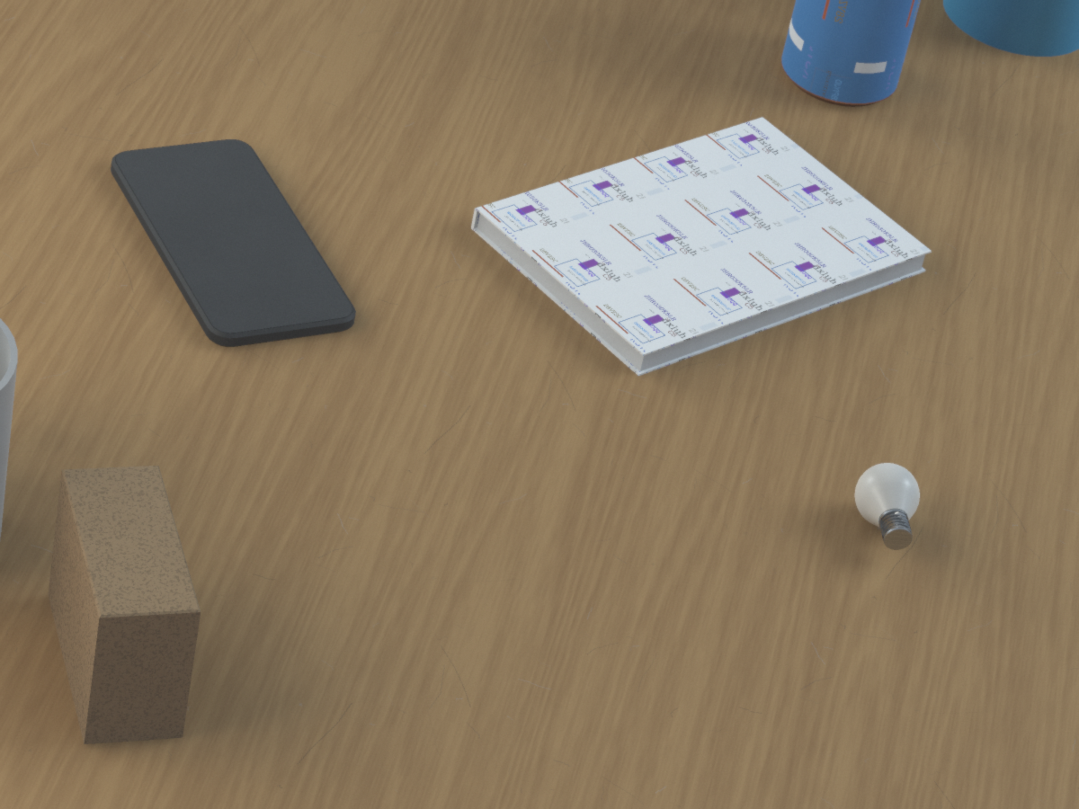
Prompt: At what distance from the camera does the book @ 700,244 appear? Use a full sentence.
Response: The distance between the lens and the book @ 700,244 is 1.77 m.

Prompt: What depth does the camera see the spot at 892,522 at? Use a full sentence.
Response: The camera sees the spot at 892,522 at a depth of 1.61 m.

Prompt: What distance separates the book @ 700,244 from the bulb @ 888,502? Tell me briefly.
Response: Straight-line distance, the book @ 700,244 to the bulb @ 888,502: 0.22 m.

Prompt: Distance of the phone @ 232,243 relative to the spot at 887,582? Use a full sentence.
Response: A string stretched from the spot at 887,582 to the phone @ 232,243 would measure 0.37 m.

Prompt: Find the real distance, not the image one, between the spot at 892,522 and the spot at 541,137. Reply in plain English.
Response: Straight-line distance, the spot at 892,522 to the spot at 541,137: 0.35 m.

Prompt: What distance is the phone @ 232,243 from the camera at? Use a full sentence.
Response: Along the camera's viewing axis, the phone @ 232,243 is 1.72 m out.

